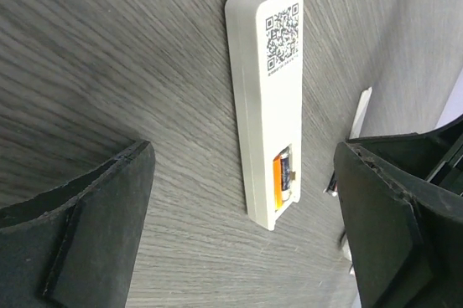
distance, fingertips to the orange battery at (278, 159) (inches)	2.4
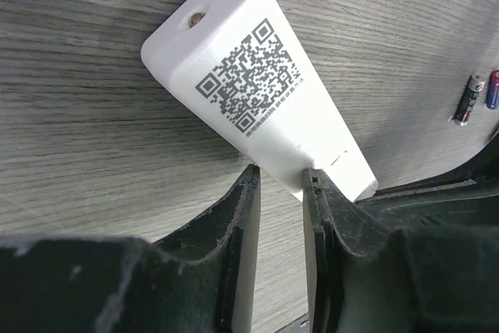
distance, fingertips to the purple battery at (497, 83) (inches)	9.1
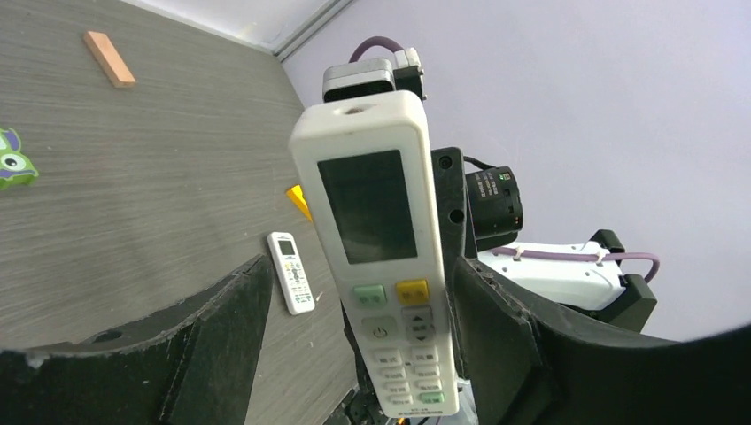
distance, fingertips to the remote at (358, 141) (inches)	2.5
